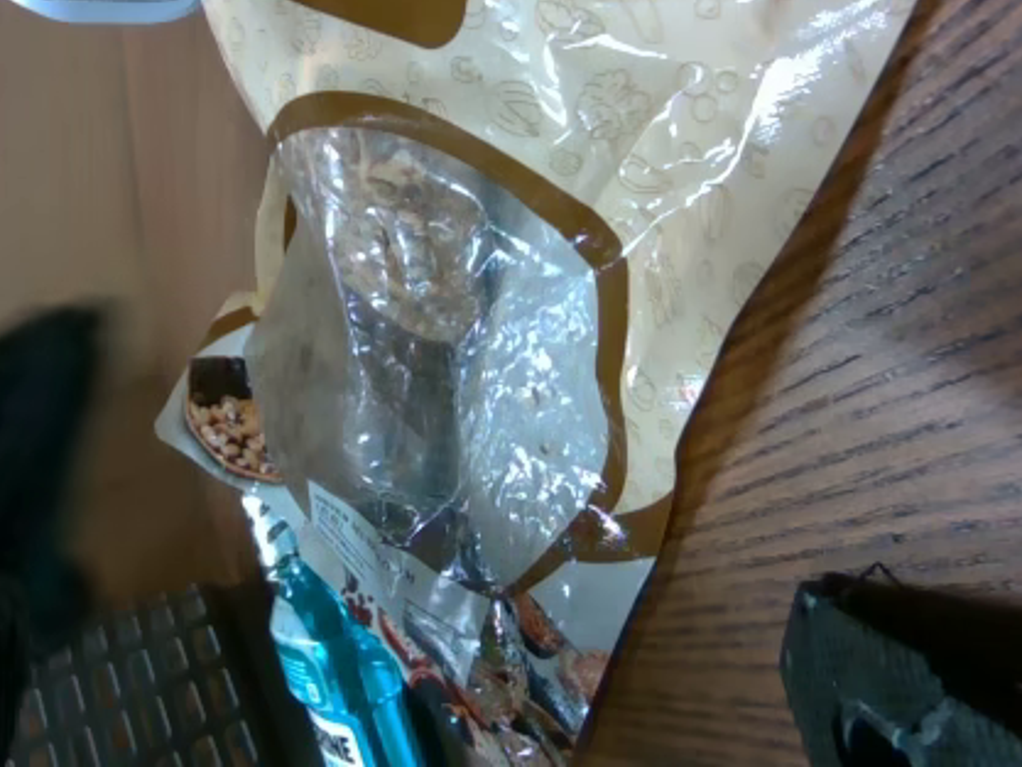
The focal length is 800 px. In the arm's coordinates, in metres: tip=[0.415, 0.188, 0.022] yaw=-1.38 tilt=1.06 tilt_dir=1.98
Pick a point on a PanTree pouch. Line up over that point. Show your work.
PanTree pouch: at (555, 67)
Where the gripper would land: (656, 495)
Offset right in the picture ≈ -0.023 m
Offset up in the picture ≈ 0.053 m
Picture right, in the arm's axes = (cos(yaw), sin(yaw)) = (cos(-1.38), sin(-1.38)) = (0.190, -0.982)
Picture up, in the arm's axes = (-sin(yaw), cos(yaw)) = (0.982, 0.190)
Move = offset right × picture right + offset up × picture up = -0.023 × (0.190, -0.982) + 0.053 × (0.982, 0.190) = (0.048, 0.033) m
New position = tip + move = (0.415, 0.188) + (0.048, 0.033) = (0.463, 0.221) m
Length of the move = √(0.048² + 0.033²) = 0.058 m
Lined up before the move (within 0.02 m)? 0.058 ≥ 0.02, so no
